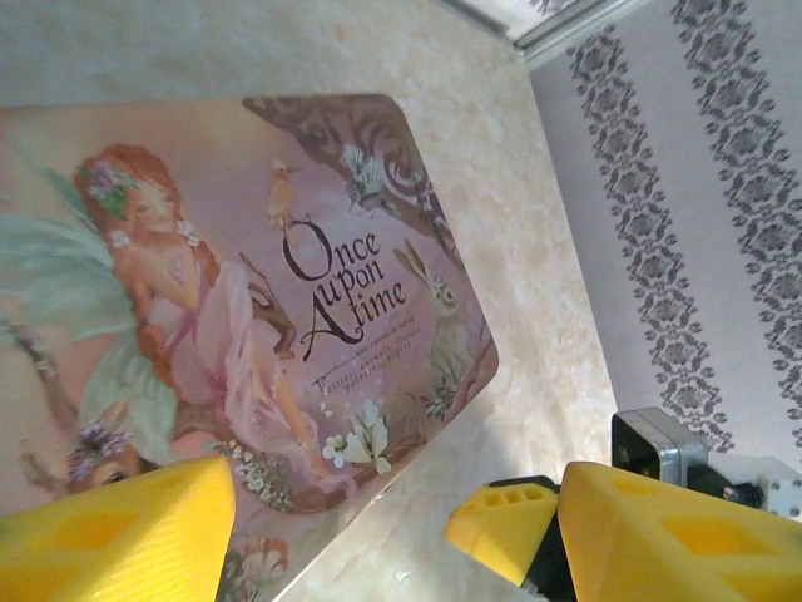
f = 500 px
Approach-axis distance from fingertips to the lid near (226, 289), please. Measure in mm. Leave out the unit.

96

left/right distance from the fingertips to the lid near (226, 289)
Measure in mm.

left by 63

